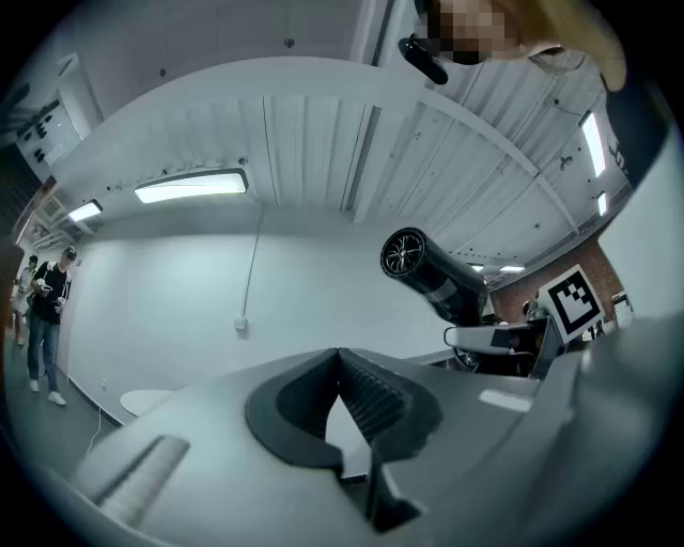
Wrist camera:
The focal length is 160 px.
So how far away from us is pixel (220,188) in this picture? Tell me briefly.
Pixel (220,188) is at a depth of 95.1 cm.
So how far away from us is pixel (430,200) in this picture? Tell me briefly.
Pixel (430,200) is at a depth of 169.7 cm.
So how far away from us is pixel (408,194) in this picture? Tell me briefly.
Pixel (408,194) is at a depth of 164.3 cm.
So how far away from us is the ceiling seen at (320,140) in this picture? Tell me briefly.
The ceiling seen at (320,140) is at a depth of 108.8 cm.
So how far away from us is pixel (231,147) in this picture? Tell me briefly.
Pixel (231,147) is at a depth of 98.2 cm.
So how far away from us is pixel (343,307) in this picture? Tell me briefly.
Pixel (343,307) is at a depth of 129.7 cm.
